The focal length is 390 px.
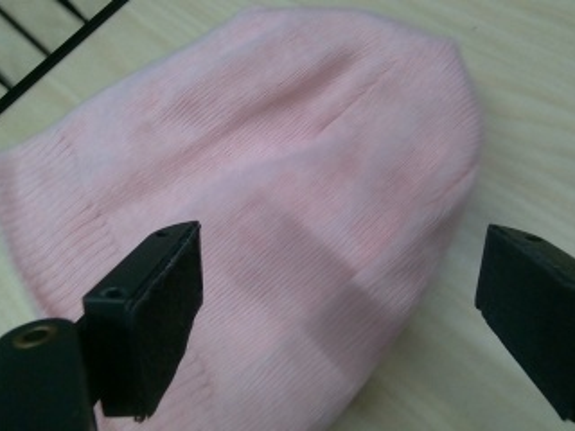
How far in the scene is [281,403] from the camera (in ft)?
0.470

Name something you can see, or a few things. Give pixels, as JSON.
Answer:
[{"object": "beanie", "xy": [281, 189]}]

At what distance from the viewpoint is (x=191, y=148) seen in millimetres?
188

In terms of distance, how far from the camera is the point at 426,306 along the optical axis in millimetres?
158

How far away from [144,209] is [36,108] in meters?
0.112

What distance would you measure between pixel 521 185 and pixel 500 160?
0.048 feet

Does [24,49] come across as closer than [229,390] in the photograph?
No

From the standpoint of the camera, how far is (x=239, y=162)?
0.184 metres

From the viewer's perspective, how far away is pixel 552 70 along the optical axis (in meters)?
0.182

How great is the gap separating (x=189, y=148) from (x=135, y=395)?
138 millimetres

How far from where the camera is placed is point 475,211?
0.550 ft

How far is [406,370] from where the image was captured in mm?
152

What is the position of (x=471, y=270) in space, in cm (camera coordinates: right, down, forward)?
(7.7, 2.3, 15.9)

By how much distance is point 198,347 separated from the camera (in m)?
0.158

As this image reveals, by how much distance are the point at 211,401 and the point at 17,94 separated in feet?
0.723

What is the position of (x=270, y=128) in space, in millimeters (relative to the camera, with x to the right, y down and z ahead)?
(-8, -41, 185)

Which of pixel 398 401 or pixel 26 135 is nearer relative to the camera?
pixel 398 401

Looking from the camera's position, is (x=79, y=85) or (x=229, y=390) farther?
(x=79, y=85)
